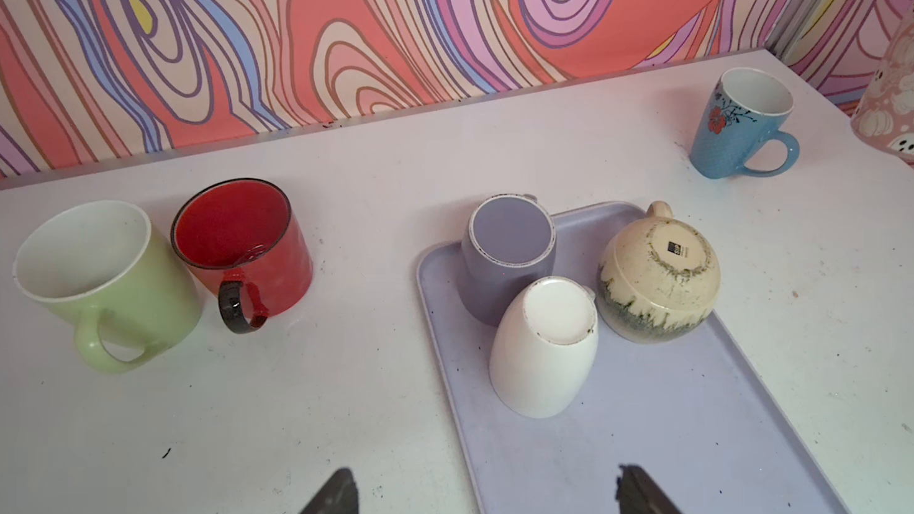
If the speckled cream mug at <659, 277> and the lilac mug at <508, 252> swapped places, on which side of the lilac mug at <508, 252> would the speckled cream mug at <659, 277> then be in the image, right or left? Left.
To keep the lilac mug at <508, 252> from colliding with the speckled cream mug at <659, 277>, which sideways direction in the image should it not be moved, right or left? Right.
